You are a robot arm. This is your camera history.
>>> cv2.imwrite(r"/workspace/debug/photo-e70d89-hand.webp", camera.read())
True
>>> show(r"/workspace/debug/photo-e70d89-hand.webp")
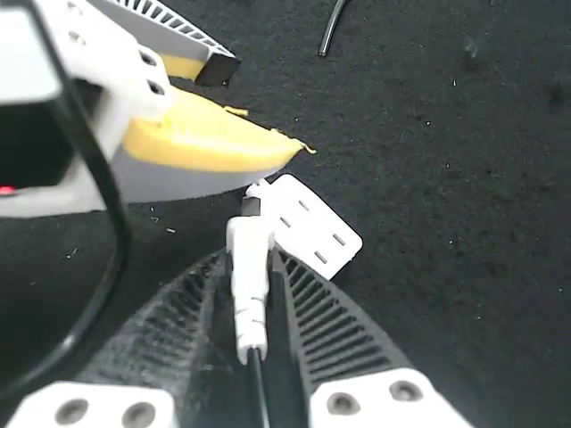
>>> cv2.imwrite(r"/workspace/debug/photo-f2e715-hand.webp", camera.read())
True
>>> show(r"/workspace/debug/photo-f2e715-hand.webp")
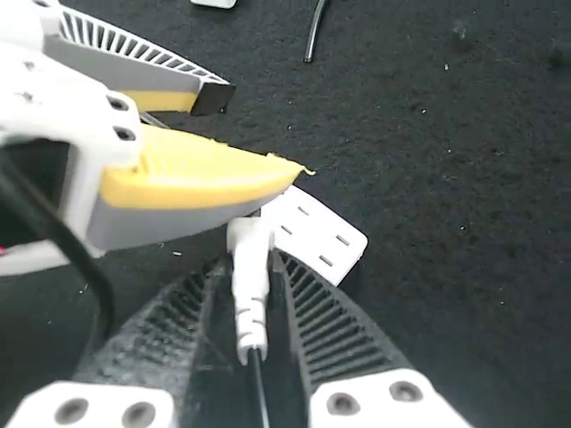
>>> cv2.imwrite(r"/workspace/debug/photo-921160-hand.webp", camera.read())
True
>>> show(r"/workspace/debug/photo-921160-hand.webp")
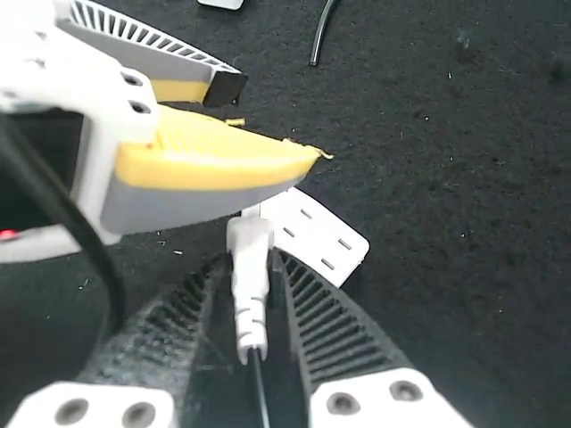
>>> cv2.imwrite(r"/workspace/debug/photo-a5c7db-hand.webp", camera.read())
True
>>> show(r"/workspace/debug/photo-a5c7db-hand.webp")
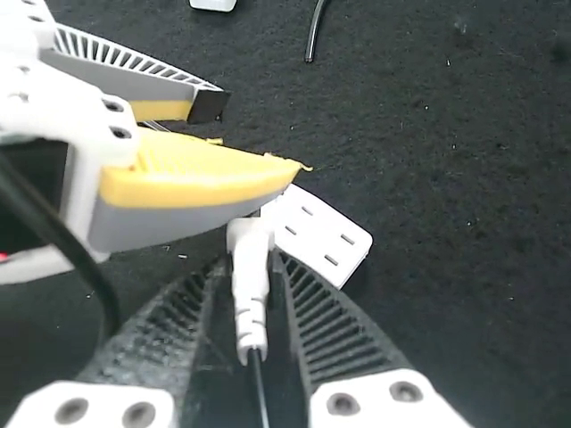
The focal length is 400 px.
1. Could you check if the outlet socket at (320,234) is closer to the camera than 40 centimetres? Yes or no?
Yes.
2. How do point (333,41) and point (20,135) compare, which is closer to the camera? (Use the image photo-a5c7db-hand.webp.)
Point (20,135).
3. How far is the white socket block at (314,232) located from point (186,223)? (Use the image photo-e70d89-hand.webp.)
About 6.1 centimetres.
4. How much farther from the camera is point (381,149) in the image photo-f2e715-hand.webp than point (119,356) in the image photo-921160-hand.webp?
13.1 centimetres.
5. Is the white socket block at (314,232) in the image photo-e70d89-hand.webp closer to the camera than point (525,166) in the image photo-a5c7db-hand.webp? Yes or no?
Yes.
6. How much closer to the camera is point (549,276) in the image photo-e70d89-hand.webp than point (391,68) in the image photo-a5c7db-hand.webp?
4.2 centimetres.
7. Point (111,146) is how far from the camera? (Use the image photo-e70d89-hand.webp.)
About 8.2 centimetres.
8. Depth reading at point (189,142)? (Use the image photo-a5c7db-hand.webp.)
About 10.5 centimetres.
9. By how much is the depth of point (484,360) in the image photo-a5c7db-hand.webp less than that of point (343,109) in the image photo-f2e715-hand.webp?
6.5 centimetres.
